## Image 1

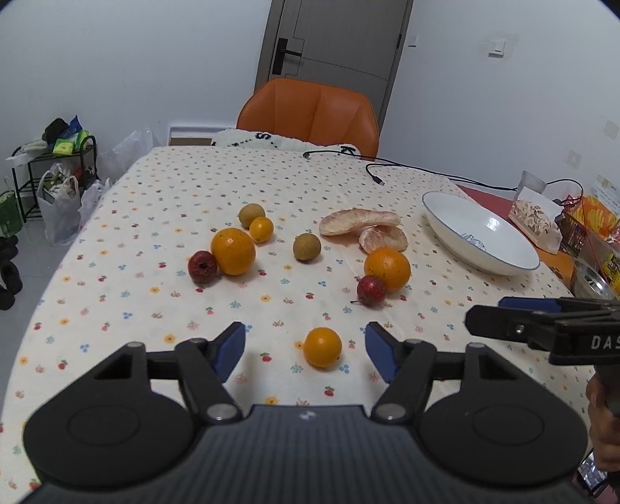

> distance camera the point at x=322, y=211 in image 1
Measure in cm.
37.5 cm
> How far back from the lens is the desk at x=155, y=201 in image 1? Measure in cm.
31.6 cm
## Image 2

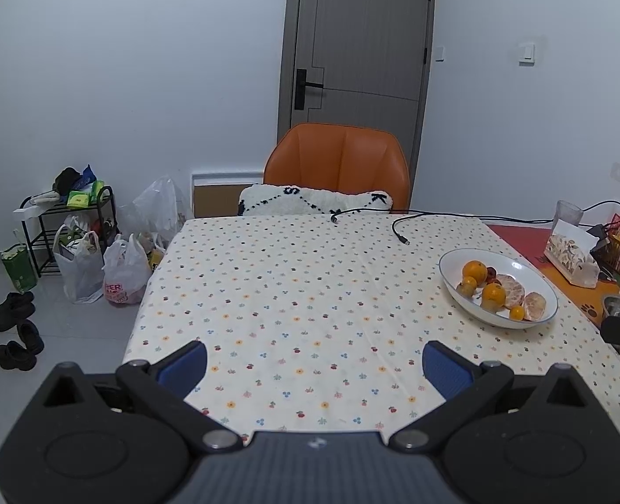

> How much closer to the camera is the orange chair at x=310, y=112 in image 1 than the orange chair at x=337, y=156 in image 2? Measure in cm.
16.5 cm
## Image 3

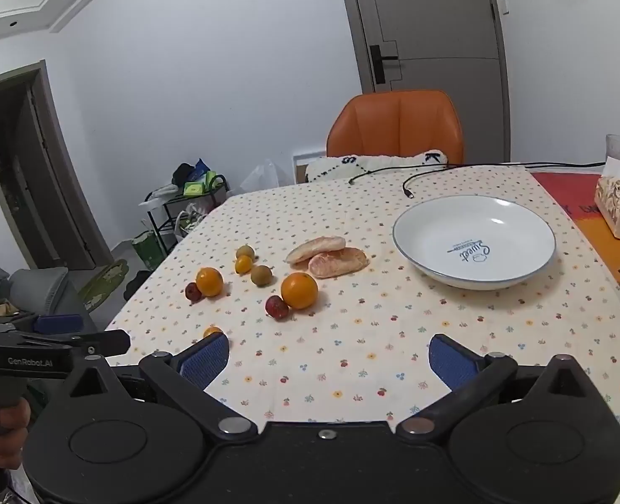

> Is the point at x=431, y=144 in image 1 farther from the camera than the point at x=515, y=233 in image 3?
yes
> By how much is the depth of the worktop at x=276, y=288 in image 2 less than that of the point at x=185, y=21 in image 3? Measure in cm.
107.7 cm
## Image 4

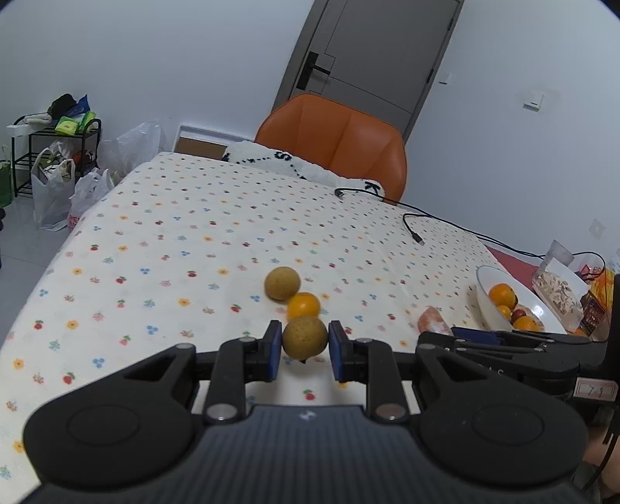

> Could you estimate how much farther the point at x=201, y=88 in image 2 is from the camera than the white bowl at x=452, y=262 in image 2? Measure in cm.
107.6 cm
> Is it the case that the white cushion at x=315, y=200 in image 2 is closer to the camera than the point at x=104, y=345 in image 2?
yes
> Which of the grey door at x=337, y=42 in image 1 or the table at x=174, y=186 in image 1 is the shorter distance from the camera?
the table
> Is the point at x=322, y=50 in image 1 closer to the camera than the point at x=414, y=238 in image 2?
no
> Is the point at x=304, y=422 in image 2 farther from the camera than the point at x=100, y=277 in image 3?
no
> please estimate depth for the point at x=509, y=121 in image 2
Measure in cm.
114.6 cm
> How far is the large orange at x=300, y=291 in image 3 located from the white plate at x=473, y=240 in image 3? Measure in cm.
24.2 cm
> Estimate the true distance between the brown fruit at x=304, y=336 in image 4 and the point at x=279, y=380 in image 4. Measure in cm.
4.2 cm
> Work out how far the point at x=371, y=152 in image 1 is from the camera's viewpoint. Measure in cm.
88.1 cm
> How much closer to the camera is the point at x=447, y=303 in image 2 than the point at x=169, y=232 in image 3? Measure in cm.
182.2 cm
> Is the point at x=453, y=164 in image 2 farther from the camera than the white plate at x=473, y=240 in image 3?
yes
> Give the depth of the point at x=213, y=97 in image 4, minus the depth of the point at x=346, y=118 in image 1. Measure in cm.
46.4 cm
